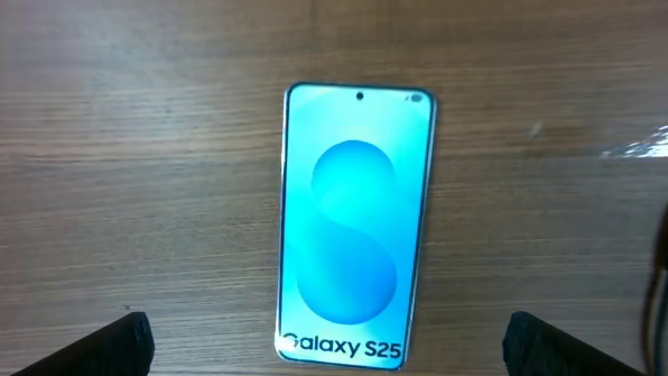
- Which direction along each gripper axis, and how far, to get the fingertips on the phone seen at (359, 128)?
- 0.5 in to the right, 1.1 in up and 3.9 in forward in the gripper frame.
